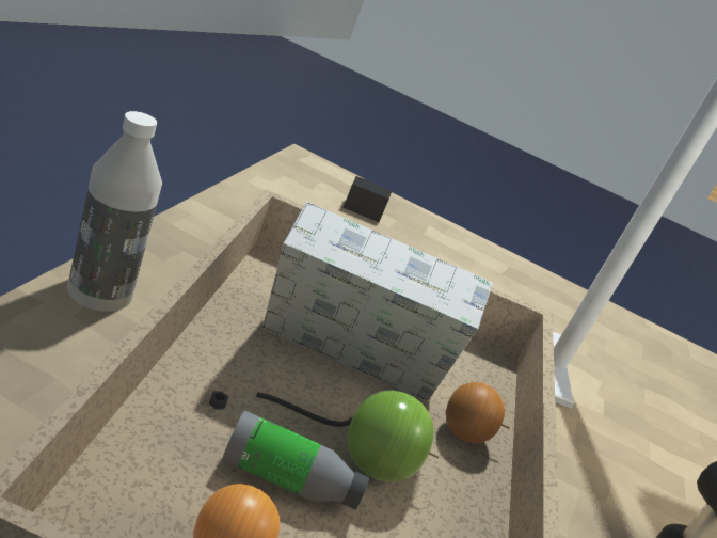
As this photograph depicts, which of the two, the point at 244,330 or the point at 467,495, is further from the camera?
the point at 244,330

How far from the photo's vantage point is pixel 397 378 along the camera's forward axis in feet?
2.809

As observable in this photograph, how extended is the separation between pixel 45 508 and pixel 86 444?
0.229 feet

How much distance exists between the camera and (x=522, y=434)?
2.764 feet

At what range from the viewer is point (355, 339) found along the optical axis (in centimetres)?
82.9

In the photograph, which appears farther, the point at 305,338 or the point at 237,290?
the point at 237,290

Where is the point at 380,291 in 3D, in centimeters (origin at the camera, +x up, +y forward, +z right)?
(-2.2, 75.3, 2.1)

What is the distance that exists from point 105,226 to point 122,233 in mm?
17

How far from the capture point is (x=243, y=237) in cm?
92.9

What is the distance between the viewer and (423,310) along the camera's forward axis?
75.1cm

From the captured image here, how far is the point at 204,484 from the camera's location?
2.154 feet

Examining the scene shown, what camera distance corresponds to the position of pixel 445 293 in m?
0.759

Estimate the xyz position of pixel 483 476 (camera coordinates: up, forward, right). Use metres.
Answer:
(-0.210, 0.798, 0.127)

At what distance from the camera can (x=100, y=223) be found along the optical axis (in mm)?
754

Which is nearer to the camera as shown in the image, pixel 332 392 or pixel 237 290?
pixel 332 392

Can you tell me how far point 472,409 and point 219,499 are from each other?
0.317 meters

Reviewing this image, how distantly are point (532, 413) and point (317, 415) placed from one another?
234 millimetres
